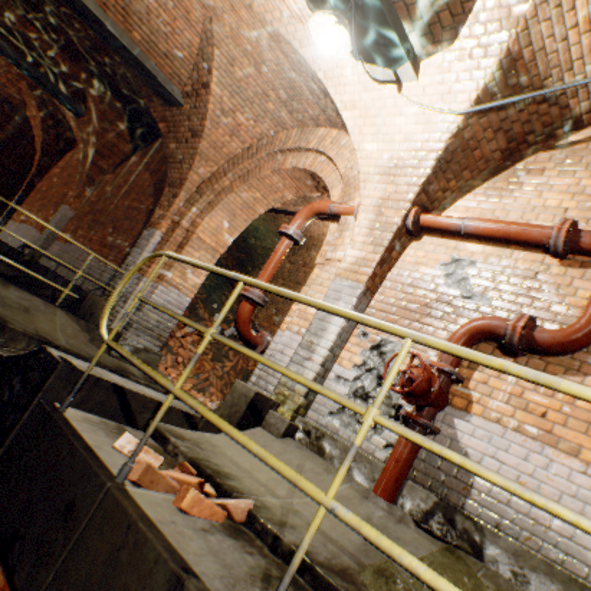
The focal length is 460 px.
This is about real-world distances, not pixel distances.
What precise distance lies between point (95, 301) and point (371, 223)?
17.0 ft

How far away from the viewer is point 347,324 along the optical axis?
5.00 metres

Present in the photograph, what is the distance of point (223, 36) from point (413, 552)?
6874mm

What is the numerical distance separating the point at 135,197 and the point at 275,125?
4180 mm

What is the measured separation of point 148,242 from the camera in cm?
871

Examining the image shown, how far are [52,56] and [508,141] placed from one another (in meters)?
10.2

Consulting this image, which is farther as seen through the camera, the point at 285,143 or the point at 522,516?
the point at 285,143

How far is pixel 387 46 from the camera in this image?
4641mm

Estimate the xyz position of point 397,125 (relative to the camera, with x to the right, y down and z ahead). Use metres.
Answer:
(1.17, -1.90, 5.15)

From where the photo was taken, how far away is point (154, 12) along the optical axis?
7.08m

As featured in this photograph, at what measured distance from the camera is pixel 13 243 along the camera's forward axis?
14353mm

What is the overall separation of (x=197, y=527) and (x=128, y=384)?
1.77m

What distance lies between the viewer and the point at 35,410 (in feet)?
11.1

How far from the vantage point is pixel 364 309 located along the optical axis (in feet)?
16.8

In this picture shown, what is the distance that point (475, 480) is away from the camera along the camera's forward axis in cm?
350

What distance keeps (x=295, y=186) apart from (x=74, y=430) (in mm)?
5904

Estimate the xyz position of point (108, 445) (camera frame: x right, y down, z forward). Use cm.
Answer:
(-119, 98, 312)

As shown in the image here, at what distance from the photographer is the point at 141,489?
2.63 metres

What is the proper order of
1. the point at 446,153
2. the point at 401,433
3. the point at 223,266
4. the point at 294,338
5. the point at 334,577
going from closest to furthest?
the point at 401,433 < the point at 334,577 < the point at 446,153 < the point at 294,338 < the point at 223,266

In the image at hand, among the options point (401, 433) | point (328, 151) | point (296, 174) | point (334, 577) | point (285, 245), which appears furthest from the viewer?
point (296, 174)

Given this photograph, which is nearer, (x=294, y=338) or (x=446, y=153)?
(x=446, y=153)

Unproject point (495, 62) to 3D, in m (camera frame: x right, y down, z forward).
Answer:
(1.85, -2.14, 4.13)

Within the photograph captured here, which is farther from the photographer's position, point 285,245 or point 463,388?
point 285,245
